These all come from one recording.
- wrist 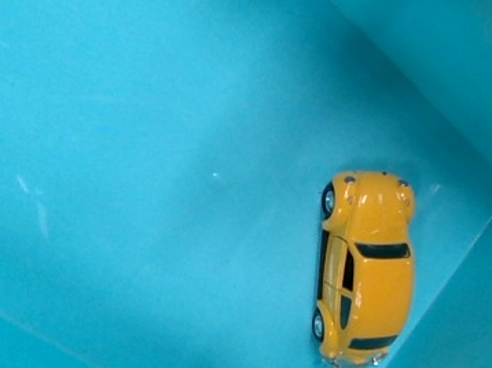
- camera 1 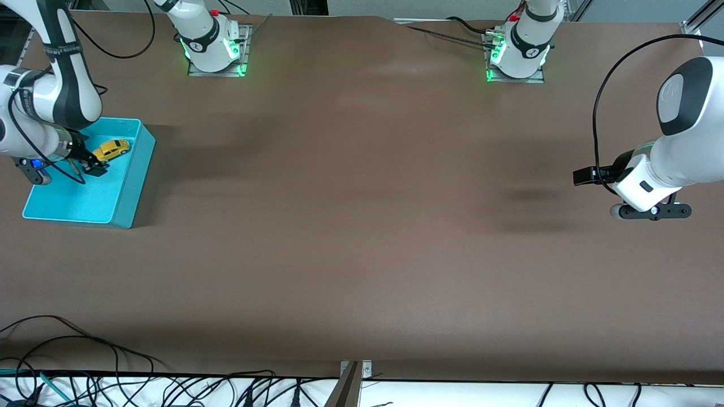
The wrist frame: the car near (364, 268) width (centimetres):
5.0
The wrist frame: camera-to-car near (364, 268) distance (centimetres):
26.4
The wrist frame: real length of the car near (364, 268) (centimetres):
10.7
